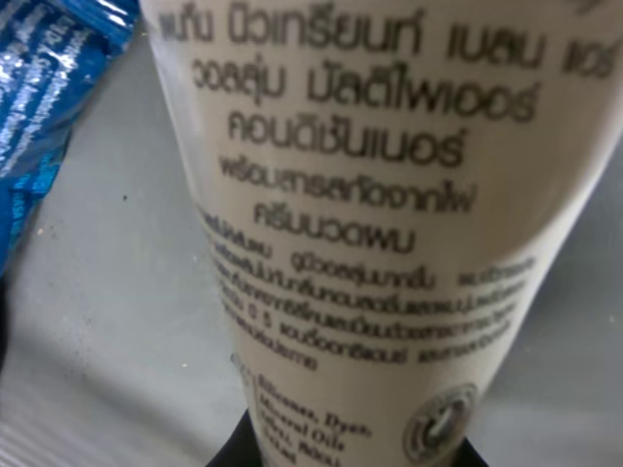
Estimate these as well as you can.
Distance of the spot at pixel (142, 428) from the lens?
15.0 cm, roughly.
Distance of the spot at pixel (582, 397) from the lens?
9.2 cm, roughly.
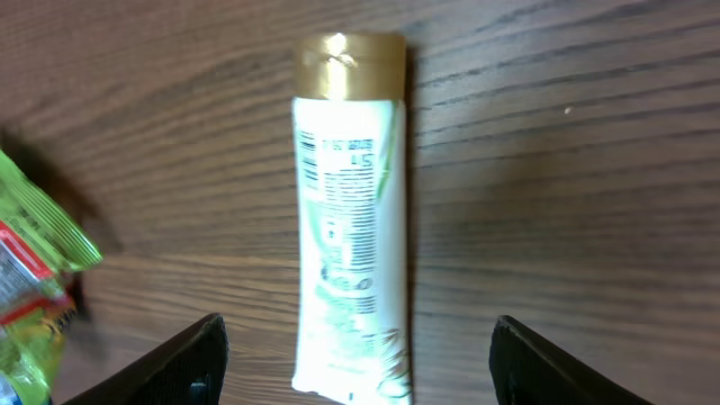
Distance of the spot at pixel (415, 74) from the lens?
17.5 cm, roughly.
Distance of the spot at pixel (108, 381) from the lens?
6.1 cm, roughly.
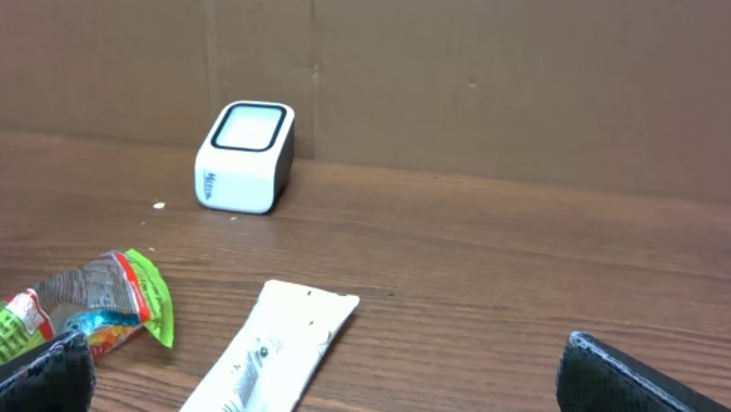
Distance of the spot at pixel (274, 2) from the lens?
57.6 cm, roughly.
Distance of the spot at pixel (127, 403) from the lens?
29.7 cm, roughly.
